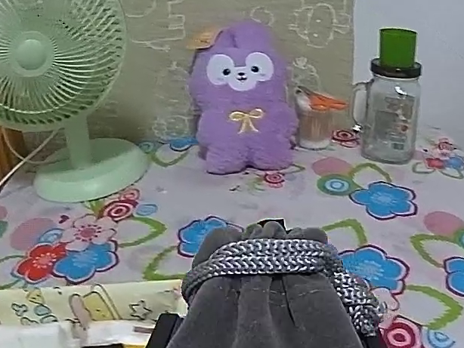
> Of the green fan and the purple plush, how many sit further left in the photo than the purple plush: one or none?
one
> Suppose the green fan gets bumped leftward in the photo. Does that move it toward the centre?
no
